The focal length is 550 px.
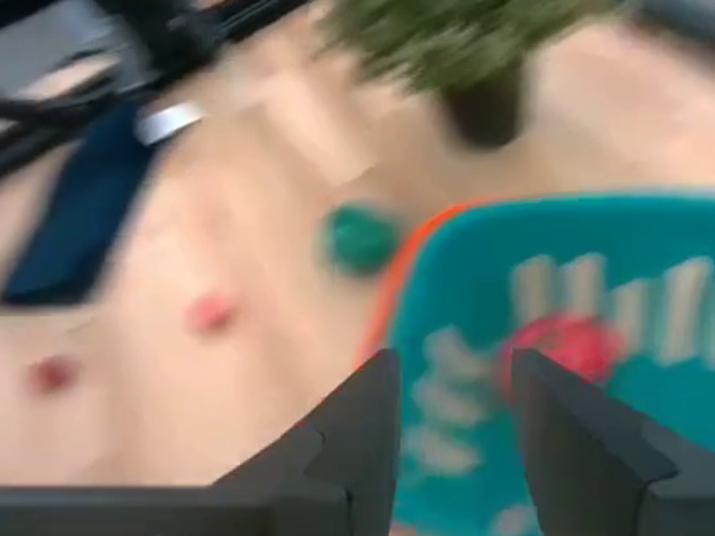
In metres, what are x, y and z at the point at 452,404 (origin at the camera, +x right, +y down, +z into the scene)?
(0.055, 0.078, 0.308)

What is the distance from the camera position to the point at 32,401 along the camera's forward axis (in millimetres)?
447

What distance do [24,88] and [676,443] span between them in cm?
91.9

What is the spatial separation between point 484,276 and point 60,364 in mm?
343

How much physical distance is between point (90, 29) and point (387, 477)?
95.6cm

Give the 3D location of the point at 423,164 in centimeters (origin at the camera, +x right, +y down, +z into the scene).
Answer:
(5.4, -8.3, 44.0)

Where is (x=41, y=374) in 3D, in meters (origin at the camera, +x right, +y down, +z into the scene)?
(-0.241, 0.082, 0.442)

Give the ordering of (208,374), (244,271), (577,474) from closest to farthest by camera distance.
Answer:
(577,474)
(208,374)
(244,271)

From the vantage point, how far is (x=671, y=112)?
38.1 centimetres

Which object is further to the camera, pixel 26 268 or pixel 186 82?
pixel 186 82

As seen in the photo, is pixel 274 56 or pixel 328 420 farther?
pixel 274 56

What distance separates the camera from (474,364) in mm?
321

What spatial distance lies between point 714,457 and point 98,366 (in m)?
0.456

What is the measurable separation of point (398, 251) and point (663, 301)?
0.170 m

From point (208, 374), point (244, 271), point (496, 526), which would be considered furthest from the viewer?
point (244, 271)

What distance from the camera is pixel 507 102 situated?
1.241 feet

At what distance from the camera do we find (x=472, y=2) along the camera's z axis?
28.1 cm

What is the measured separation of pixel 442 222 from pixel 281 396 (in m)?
0.165

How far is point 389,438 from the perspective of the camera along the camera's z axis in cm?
8.2

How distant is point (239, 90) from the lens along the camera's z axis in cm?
60.4

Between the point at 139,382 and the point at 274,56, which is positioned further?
the point at 274,56

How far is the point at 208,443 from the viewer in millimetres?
366

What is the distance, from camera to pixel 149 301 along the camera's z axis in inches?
18.28
